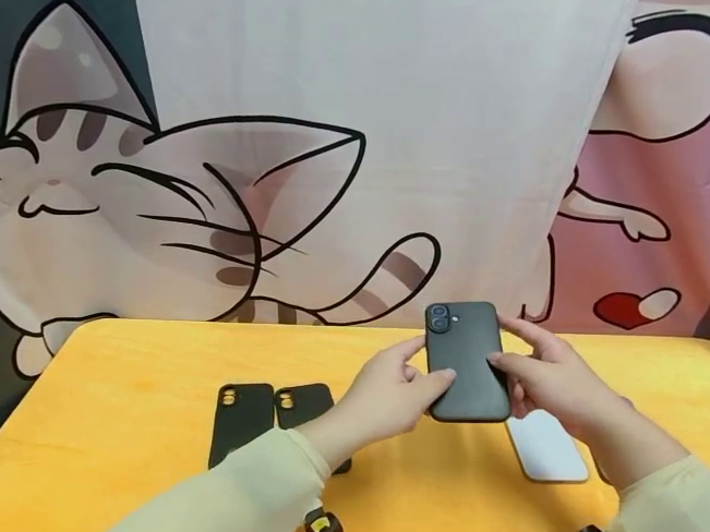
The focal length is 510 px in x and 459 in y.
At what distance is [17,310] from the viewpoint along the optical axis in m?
0.64

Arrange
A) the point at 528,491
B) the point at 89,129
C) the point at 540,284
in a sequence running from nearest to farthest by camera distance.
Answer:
the point at 528,491 < the point at 89,129 < the point at 540,284

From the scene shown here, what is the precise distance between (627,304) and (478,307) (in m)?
0.35

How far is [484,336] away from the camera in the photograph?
0.53 m

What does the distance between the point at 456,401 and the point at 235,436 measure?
28.1cm

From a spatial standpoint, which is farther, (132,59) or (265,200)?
(265,200)

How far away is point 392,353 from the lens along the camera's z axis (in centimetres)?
49.5

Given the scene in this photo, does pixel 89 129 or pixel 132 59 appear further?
pixel 89 129

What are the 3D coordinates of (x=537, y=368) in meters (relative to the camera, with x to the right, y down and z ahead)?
(0.161, 0.101, 0.455)

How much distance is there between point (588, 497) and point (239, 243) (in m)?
0.55

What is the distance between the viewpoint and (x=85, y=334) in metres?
0.76

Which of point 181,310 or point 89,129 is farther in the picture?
point 181,310

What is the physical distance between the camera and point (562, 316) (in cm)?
79.1

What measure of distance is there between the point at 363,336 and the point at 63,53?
562mm

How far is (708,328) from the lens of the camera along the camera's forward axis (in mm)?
793

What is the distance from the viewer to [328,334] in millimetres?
787

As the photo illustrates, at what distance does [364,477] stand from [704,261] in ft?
1.82

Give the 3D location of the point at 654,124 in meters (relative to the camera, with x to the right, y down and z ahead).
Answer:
(0.331, -0.172, 0.615)

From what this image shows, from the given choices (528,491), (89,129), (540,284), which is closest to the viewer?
(528,491)

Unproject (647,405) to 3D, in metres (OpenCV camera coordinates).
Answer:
(0.377, 0.201, 0.673)

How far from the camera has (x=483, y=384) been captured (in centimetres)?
48.4

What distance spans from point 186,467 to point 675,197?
2.272ft

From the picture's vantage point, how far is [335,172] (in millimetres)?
653
